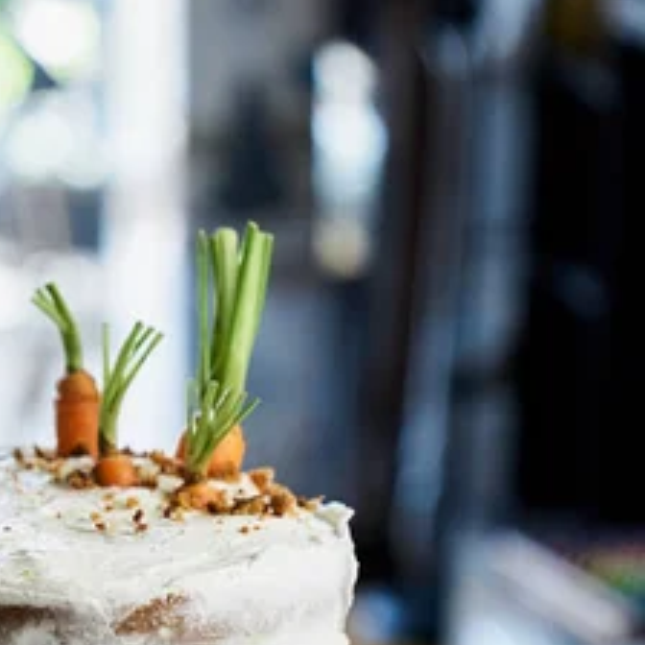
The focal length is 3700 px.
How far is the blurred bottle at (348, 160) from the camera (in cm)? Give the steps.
Opposite edges: (345, 41), (345, 280)
Real span ≈ 27.6 cm
Span in the image = 280 - 41 = 239 px
Distance = focal length · real span / span in the image = 3700 · 27.6 / 239 = 427.3 cm
